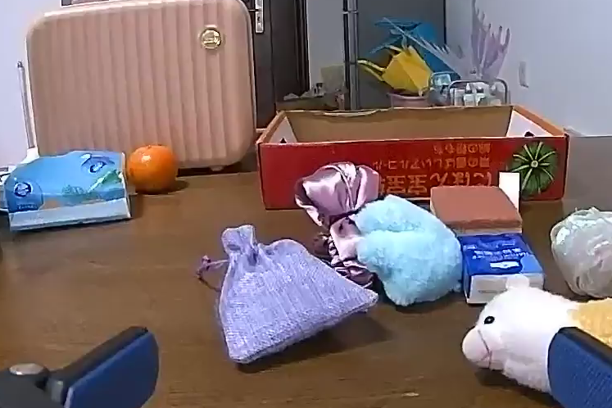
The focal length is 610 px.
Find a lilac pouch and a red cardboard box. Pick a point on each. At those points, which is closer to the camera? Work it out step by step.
Lilac pouch: pixel (278, 297), depth ≈ 36.4 cm
Red cardboard box: pixel (419, 149), depth ≈ 61.8 cm
Depths: 36.4 < 61.8
Closer: lilac pouch
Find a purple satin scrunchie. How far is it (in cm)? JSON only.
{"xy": [333, 193], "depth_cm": 46.4}
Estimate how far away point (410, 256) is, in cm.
41.1
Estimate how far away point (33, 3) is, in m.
2.624
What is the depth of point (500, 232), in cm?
49.4
